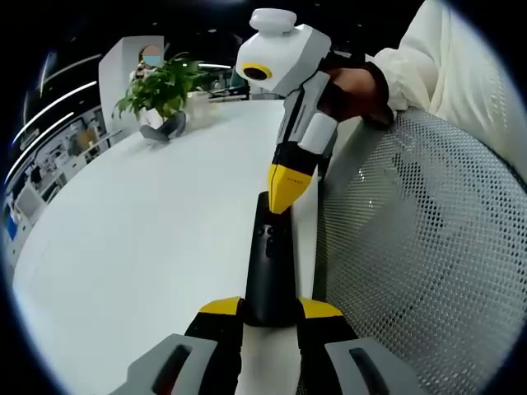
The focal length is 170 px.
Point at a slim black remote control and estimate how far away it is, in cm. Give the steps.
Position in the image: (268, 258)
Edge pixels: (249, 259), (293, 259)
Size in pixels = 293 - 249 = 44 px
True size: about 3.6 cm
Depth = focal length * true size / size in pixels = 170 * 3.6 / 44 = 13.9 cm
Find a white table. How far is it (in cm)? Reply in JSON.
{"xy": [141, 238], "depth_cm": 16.9}
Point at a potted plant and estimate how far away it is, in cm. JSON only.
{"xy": [160, 86], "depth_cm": 38.1}
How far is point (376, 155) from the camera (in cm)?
16.4
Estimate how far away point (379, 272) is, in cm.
11.8
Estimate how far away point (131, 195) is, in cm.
23.9
